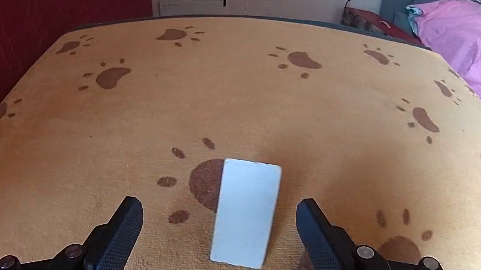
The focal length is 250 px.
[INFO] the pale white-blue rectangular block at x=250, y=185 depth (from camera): 0.123 m
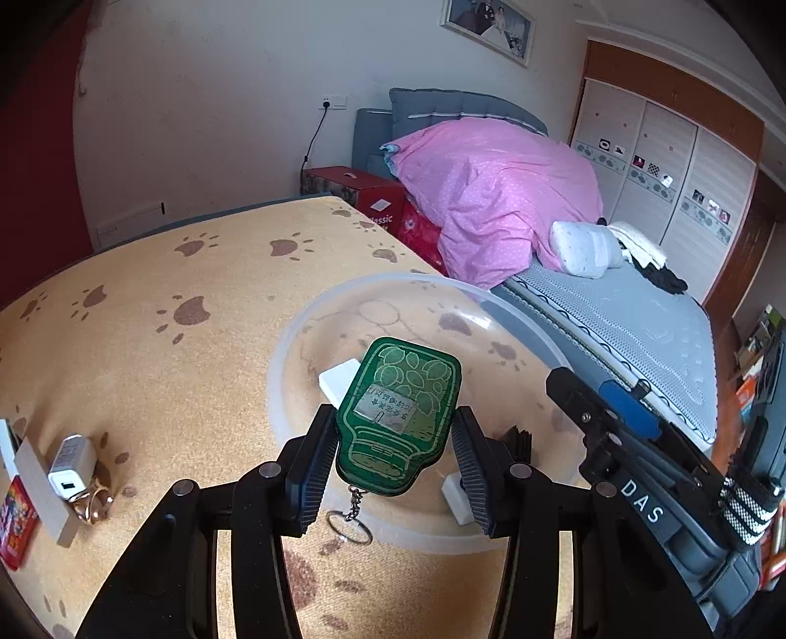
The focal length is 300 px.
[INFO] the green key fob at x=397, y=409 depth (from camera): 0.111 m
